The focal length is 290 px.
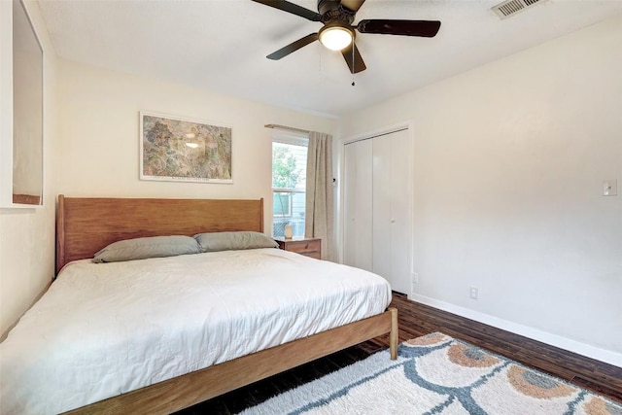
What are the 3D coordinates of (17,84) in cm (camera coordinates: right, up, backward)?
(-144, 60, -143)

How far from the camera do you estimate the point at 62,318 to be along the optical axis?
1.25 m

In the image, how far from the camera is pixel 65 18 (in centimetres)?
213

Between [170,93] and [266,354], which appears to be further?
[170,93]

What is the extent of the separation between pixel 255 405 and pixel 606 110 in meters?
3.08

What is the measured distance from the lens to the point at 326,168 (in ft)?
14.4

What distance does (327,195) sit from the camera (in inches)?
172

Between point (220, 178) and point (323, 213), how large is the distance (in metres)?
1.55

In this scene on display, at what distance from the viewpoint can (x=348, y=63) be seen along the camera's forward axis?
2.31m

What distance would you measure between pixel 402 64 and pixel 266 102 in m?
1.81

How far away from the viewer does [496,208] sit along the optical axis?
2.74 m

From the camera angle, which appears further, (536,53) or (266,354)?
(536,53)

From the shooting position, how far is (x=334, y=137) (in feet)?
15.1

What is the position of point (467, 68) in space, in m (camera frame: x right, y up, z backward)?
(1.54, 1.37, -2.88)

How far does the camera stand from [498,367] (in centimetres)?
197

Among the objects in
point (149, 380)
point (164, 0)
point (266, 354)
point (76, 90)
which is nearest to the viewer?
point (149, 380)

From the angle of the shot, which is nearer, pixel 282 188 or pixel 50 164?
pixel 50 164

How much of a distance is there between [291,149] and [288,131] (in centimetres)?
27

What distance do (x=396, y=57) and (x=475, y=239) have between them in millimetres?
1892

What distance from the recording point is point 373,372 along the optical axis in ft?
6.23

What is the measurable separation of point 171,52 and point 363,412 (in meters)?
3.06

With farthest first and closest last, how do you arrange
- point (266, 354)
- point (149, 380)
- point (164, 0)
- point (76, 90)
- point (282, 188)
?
1. point (282, 188)
2. point (76, 90)
3. point (164, 0)
4. point (266, 354)
5. point (149, 380)

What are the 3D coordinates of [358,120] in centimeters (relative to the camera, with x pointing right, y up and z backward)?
(68, 126, -423)
